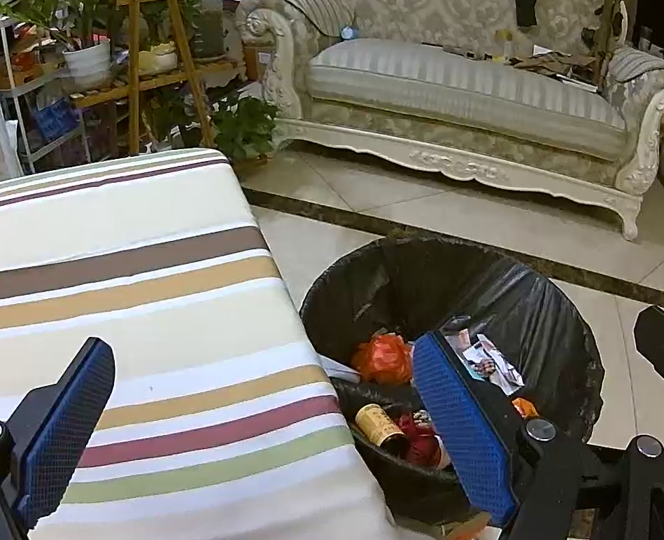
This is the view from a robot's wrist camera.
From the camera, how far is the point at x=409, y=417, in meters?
About 0.337 meters.
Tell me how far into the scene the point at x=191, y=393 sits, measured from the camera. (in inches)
About 8.2 inches.
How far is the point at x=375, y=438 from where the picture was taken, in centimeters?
About 29.4 centimeters.
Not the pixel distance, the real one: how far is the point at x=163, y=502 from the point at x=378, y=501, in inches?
About 3.7 inches.
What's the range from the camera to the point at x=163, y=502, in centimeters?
About 16.1 centimeters.
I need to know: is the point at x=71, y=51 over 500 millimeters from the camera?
Yes.
